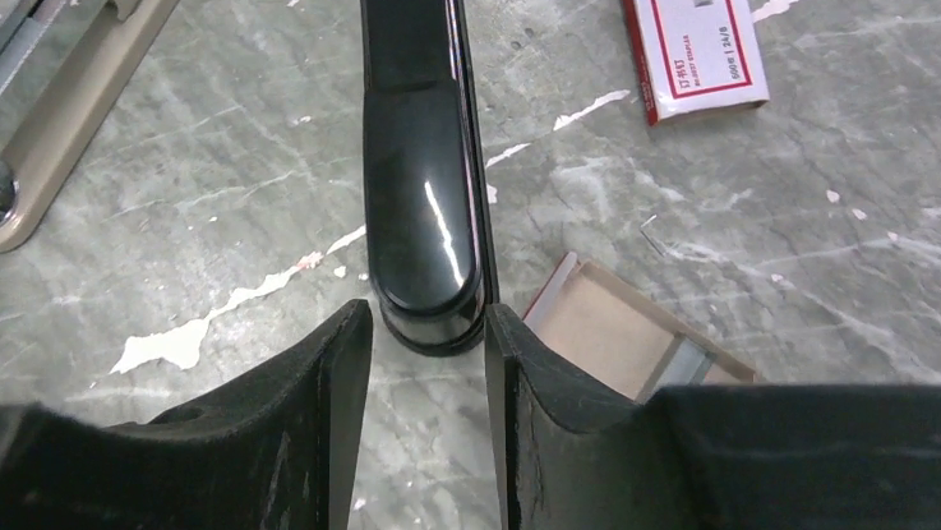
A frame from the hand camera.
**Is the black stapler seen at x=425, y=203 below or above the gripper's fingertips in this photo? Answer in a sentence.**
In the photo, the black stapler seen at x=425, y=203 is above the gripper's fingertips.

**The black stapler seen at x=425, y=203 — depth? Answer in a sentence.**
Relative to the camera, the black stapler seen at x=425, y=203 sits at a depth of 5 inches.

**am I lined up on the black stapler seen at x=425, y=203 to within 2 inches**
Yes

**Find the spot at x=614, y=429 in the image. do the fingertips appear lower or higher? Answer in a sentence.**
The fingertips are higher in the image.

